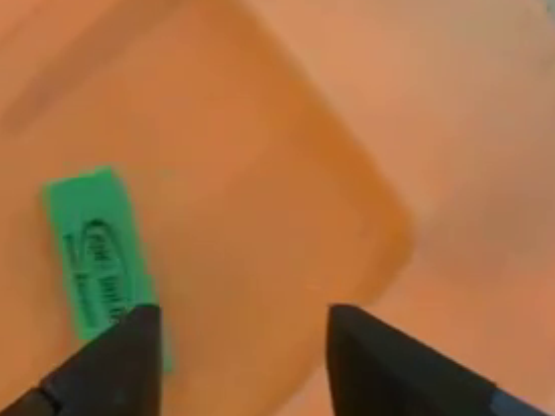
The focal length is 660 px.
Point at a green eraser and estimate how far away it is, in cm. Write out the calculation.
Position in the image: (99, 251)
Endpoints: (62, 263), (139, 240)
Apparent size = √((139 − 62)² + (263 − 240)²) = 80 px
Physical size ≈ 1.9 cm
Depth = focal length × physical size / apparent size = 660 × 1.9 / 80 = 15.7 cm
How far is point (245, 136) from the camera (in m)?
0.181
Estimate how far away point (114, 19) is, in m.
0.172
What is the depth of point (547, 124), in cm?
14.8
